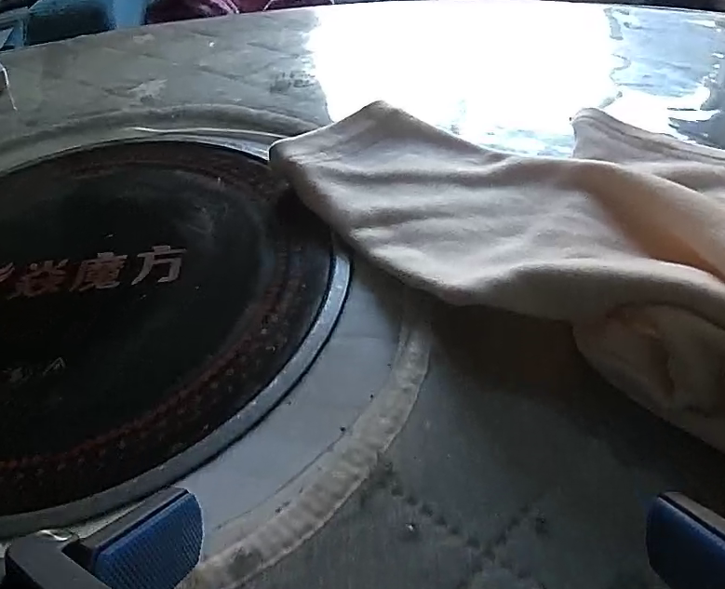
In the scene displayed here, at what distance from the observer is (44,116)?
38.5 cm

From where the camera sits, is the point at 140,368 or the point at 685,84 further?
the point at 685,84

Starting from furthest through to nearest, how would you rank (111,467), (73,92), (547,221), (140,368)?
(73,92) > (547,221) > (140,368) > (111,467)

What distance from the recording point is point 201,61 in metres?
0.433

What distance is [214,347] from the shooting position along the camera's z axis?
221mm

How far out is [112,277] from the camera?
0.841ft

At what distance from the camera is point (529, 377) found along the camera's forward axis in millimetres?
197

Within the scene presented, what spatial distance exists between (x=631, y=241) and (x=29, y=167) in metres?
0.300

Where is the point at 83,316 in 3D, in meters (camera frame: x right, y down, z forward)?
(-0.103, 0.007, 0.239)

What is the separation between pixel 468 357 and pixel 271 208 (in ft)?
0.399

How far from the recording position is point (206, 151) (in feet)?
1.100

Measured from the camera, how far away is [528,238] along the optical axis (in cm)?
24.0

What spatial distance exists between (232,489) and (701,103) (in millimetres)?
351

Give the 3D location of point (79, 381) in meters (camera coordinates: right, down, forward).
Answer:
(-0.094, 0.027, 0.213)

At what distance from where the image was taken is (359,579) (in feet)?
0.491

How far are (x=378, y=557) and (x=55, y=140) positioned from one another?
1.014ft

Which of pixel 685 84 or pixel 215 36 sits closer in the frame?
pixel 685 84

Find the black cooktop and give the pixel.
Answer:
[68,327]
